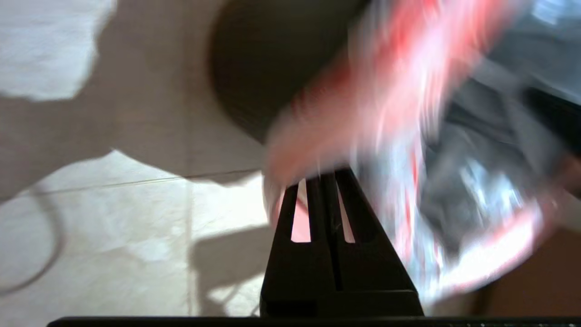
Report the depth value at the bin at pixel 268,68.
384 mm.
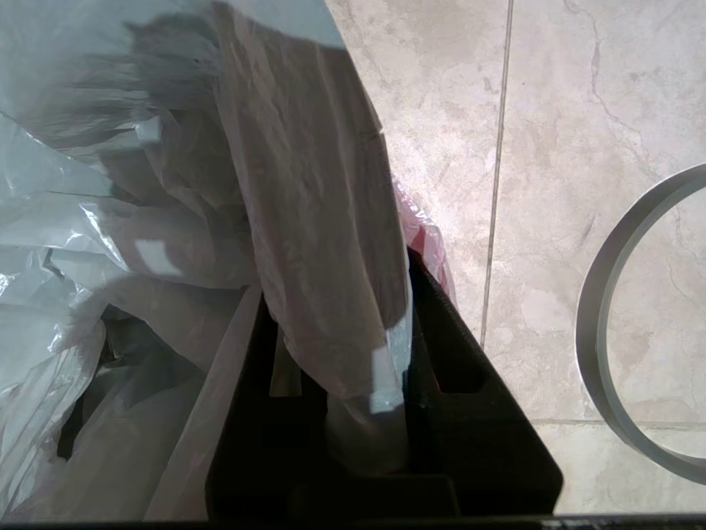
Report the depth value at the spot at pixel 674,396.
380 mm.
